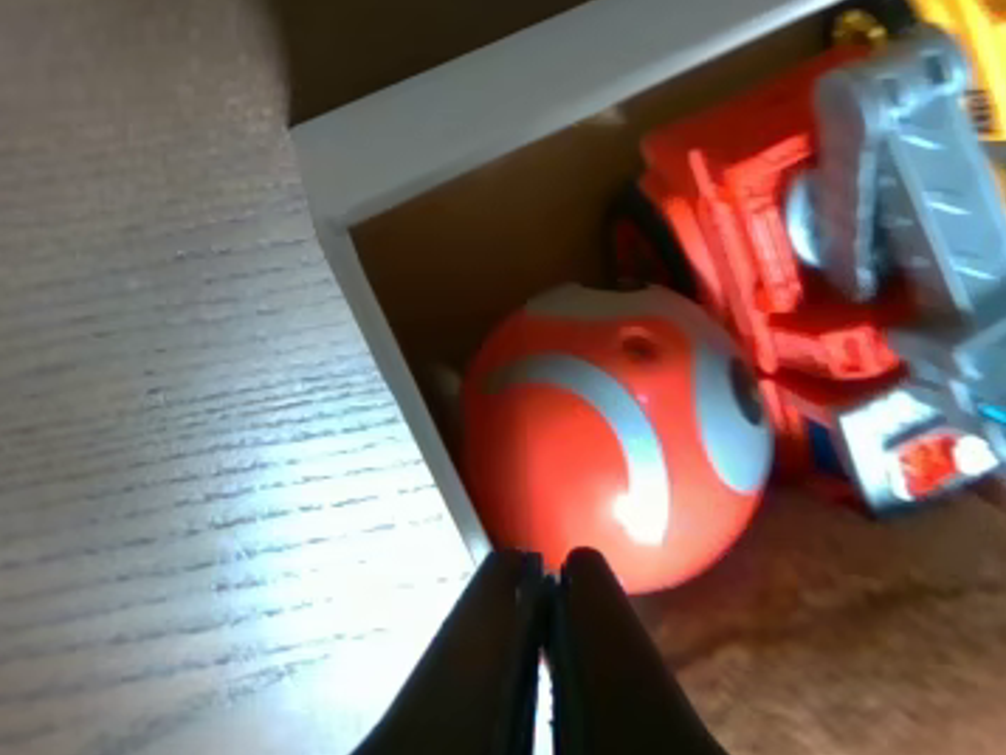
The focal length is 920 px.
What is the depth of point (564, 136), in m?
0.202
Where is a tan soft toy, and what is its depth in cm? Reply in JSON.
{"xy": [894, 649], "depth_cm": 15.6}
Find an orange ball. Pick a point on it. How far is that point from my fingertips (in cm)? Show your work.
Where the fingertips would meet: pixel (525, 596), depth ≈ 9.5 cm
Orange ball: pixel (618, 423), depth ≈ 14.8 cm
Ahead = object depth - fingertip depth = 14.8 - 9.5 = 5.3 cm
Right of the fingertips ≈ 1.4 cm
Down from the fingertips ≈ -0.9 cm
Distance = √(ahead² + right² + down²) = √(5.3² + 1.4² + (-0.9)²) = 5.6 cm
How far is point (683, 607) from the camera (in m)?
0.165
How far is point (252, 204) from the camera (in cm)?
18.9
